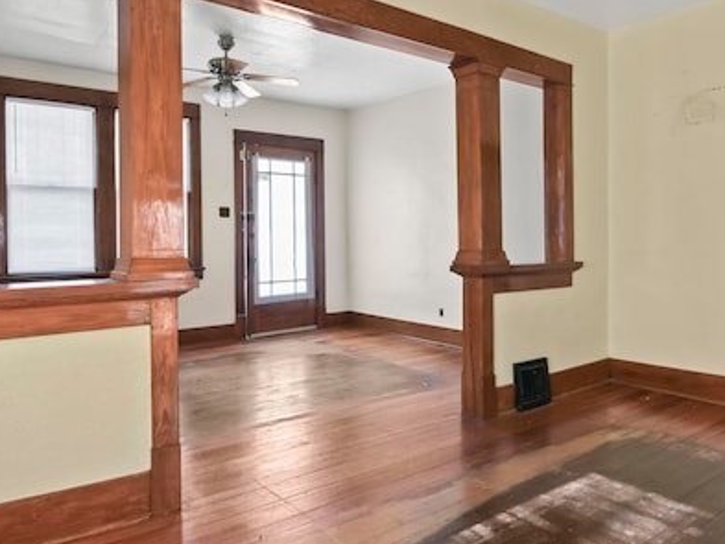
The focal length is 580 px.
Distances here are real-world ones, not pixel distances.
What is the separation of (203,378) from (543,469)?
3128 millimetres

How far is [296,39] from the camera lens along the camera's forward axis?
470cm

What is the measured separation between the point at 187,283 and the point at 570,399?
288cm

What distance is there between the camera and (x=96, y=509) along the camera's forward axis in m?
2.46

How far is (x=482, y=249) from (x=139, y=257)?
2129 mm

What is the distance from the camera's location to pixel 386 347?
6224 mm

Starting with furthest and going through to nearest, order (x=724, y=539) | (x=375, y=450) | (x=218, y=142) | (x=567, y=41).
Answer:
1. (x=218, y=142)
2. (x=567, y=41)
3. (x=375, y=450)
4. (x=724, y=539)

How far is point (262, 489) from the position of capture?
2.86 m

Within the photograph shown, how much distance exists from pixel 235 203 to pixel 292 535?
4950mm

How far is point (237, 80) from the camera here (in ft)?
15.6

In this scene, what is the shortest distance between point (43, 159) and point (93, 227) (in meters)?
0.76

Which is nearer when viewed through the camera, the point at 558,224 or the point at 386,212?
the point at 558,224

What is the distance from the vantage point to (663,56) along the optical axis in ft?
13.4

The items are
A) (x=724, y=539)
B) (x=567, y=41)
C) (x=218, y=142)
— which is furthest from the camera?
(x=218, y=142)

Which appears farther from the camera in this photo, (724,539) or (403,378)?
(403,378)

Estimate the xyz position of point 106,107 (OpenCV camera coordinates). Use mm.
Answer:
(-2524, -1644, 5928)

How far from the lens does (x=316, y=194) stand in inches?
297

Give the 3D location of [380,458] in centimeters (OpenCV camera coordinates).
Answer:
(11, 100, 317)

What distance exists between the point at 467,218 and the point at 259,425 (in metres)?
1.90

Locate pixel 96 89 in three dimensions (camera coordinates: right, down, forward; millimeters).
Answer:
(-2592, -1812, 5873)

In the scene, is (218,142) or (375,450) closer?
(375,450)

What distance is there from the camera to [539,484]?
276 cm

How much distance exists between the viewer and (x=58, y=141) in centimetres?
582
